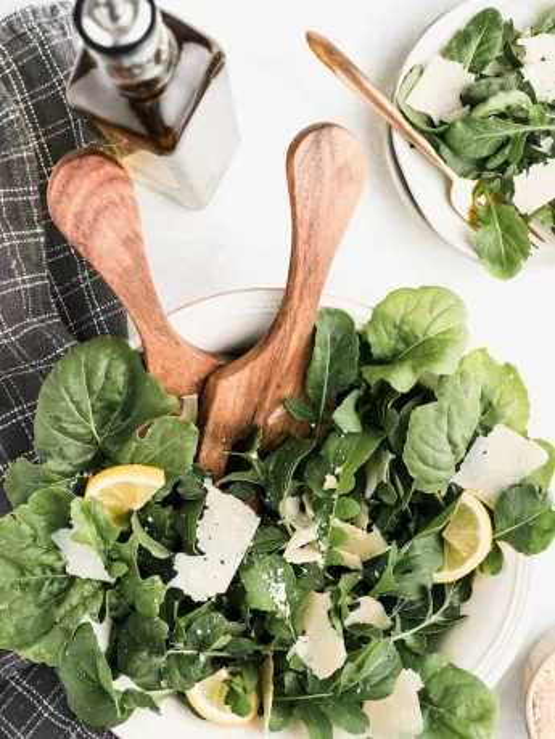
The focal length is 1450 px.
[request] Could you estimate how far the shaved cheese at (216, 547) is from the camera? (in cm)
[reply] 84.1cm
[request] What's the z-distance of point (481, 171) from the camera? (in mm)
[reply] 937mm
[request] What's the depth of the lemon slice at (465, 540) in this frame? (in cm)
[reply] 86.2cm
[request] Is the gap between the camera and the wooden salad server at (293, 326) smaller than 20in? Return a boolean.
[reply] false
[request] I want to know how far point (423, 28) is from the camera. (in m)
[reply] 0.950m
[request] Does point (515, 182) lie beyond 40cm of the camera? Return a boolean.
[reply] true
